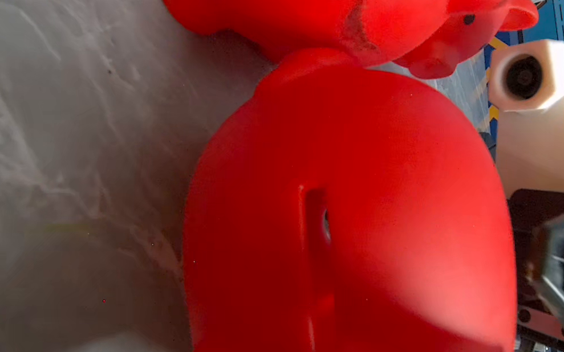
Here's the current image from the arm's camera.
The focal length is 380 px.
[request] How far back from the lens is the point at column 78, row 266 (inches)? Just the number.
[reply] 4.5
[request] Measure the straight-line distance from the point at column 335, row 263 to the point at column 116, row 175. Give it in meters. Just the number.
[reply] 0.077
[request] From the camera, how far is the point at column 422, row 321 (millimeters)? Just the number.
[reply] 75
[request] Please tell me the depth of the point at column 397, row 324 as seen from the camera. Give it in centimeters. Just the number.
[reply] 7.6
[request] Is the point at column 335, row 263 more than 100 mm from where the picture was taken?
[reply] No.
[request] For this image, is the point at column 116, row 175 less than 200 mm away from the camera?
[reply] Yes.
